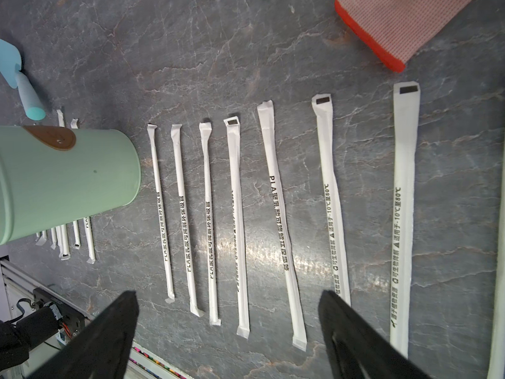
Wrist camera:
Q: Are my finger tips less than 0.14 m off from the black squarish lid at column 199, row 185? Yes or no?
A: I can't see the black squarish lid here.
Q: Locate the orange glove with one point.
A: column 397, row 30
